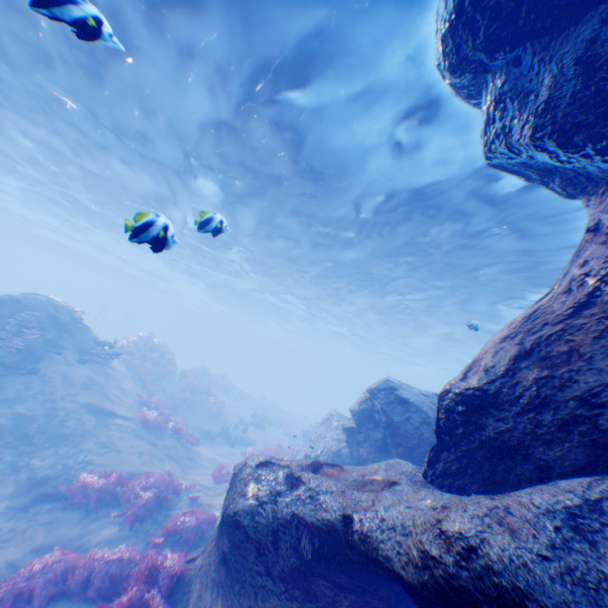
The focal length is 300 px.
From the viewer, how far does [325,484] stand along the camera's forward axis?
5.00 metres

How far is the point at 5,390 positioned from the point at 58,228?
31.5 meters

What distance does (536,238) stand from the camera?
12.7 m

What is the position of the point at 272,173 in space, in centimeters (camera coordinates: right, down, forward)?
(-144, -589, 1372)

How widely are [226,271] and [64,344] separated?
1777 cm

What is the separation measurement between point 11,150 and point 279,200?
18.1 meters

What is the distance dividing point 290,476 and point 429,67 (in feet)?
32.8

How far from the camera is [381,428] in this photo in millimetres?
9430

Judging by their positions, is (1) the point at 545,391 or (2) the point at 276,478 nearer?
(1) the point at 545,391

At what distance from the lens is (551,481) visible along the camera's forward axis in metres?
3.19

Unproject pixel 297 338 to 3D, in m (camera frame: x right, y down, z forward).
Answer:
(-1.29, 7.24, 63.44)

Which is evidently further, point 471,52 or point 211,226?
point 211,226

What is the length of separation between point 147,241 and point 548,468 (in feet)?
16.8

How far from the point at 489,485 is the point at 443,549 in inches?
58.7

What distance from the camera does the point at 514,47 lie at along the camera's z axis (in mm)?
3760

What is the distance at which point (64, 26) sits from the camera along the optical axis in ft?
31.8

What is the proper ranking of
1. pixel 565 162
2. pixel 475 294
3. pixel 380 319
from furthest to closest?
pixel 380 319, pixel 475 294, pixel 565 162

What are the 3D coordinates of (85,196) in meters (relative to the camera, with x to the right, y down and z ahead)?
(-16.47, -8.11, 22.86)

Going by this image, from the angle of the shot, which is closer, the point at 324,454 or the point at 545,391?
the point at 545,391

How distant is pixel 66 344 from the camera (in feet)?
47.3

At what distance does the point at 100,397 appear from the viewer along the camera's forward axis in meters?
12.9

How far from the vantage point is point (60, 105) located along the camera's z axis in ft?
44.5

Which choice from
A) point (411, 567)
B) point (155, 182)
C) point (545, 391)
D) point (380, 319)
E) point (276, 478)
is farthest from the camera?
point (380, 319)
